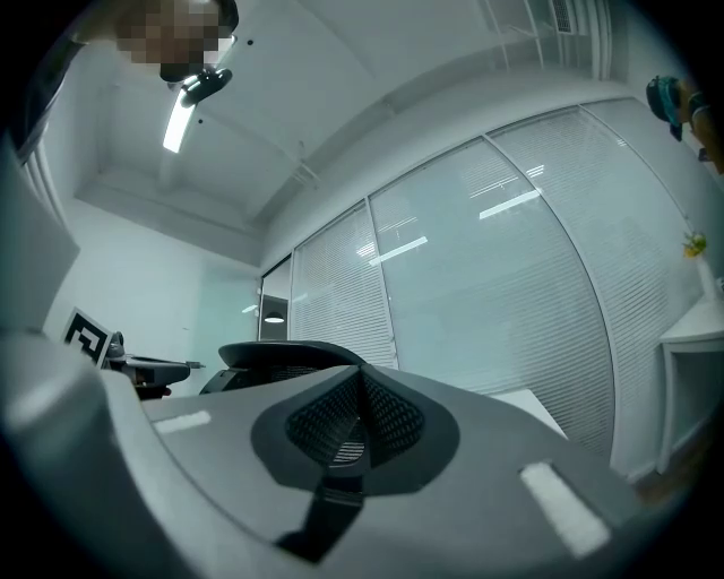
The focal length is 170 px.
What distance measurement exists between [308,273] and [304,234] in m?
0.506

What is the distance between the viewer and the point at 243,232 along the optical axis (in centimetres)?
234.1

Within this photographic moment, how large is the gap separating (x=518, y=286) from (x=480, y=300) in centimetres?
20.0

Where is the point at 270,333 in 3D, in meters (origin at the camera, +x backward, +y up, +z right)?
(-2.119, -0.663, -1.257)

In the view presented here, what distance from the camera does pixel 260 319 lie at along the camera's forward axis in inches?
83.51

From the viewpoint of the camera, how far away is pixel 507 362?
0.597 meters

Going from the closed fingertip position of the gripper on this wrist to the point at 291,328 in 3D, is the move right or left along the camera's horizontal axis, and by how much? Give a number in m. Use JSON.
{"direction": "left", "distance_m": 0.695}

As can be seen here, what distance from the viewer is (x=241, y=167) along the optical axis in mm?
1720

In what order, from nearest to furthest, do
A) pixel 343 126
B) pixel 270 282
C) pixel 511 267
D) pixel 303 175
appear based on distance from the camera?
pixel 511 267 → pixel 343 126 → pixel 303 175 → pixel 270 282

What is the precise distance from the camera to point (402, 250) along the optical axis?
42.29 inches

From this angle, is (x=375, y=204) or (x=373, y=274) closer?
(x=373, y=274)

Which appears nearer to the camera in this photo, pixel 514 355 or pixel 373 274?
pixel 514 355

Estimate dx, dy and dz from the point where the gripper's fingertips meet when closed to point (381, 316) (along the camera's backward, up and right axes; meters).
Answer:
(-0.931, -0.142, 0.122)

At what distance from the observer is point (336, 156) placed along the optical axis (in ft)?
6.387

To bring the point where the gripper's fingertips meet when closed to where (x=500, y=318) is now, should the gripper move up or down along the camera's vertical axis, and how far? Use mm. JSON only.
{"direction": "down", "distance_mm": 105}

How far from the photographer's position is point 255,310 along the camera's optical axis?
2135 mm

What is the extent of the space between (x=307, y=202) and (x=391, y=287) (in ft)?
5.595

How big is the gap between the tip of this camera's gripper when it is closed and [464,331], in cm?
83.8

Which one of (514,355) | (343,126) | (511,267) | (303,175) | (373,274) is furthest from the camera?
(303,175)

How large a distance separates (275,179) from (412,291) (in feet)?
7.709

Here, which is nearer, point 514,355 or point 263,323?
point 514,355

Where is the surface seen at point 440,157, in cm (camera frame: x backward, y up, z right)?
(-106.5, 97.3, 59.4)

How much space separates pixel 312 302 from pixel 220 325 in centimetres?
137.3

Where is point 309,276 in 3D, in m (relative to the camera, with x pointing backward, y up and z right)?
(-1.594, 0.078, -0.516)

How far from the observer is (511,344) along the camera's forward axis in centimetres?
60.6

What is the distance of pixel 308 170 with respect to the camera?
1648 mm

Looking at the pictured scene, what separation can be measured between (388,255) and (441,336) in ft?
2.000
